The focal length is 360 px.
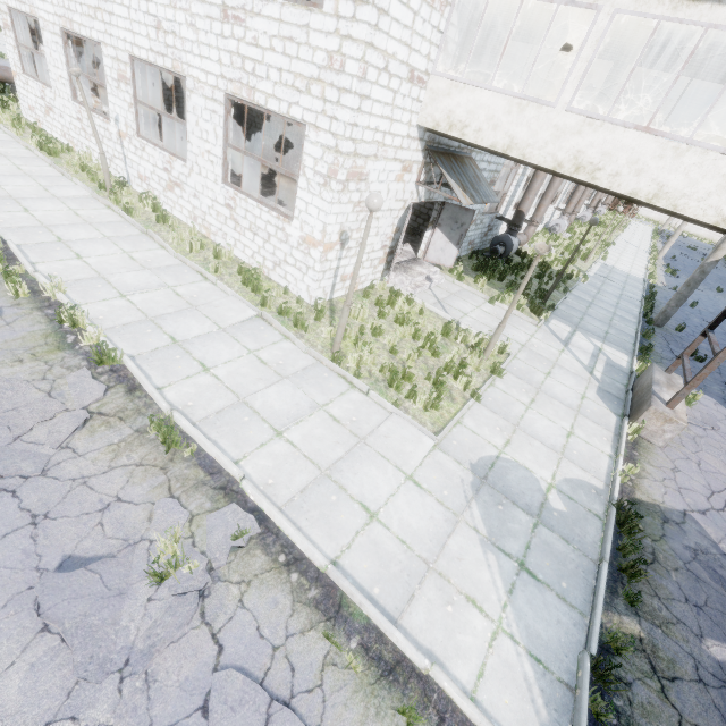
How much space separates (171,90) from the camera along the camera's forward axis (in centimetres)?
2033

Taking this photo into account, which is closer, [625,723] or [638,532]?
[625,723]

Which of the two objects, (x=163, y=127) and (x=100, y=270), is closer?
(x=100, y=270)

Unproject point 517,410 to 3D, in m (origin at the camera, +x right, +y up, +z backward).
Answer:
(3.56, -1.08, -8.34)

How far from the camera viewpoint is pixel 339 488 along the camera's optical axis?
5512 mm

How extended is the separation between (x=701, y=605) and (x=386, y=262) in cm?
1024

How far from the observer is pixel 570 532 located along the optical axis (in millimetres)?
5969

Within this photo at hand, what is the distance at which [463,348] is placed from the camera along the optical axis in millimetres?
9516

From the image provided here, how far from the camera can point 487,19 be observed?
9000 millimetres

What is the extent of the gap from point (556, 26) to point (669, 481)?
11512 millimetres

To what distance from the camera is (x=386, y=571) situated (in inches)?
186

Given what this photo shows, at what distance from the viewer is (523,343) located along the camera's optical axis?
11250 millimetres

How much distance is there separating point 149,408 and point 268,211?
6028mm

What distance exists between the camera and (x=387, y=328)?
977 centimetres

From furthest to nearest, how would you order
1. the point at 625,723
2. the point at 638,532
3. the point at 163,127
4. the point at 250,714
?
1. the point at 163,127
2. the point at 638,532
3. the point at 625,723
4. the point at 250,714

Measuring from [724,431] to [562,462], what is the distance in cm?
663

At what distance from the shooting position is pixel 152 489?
15.6ft

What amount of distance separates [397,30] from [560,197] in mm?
26246

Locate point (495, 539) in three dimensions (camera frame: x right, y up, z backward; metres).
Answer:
(2.00, -2.67, -5.50)

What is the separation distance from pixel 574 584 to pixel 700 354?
14.7m

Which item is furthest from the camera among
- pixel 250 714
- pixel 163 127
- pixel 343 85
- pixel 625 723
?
pixel 163 127

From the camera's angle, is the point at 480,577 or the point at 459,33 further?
the point at 459,33

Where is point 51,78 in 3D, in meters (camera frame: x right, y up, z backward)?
(-11.88, 10.84, -13.85)
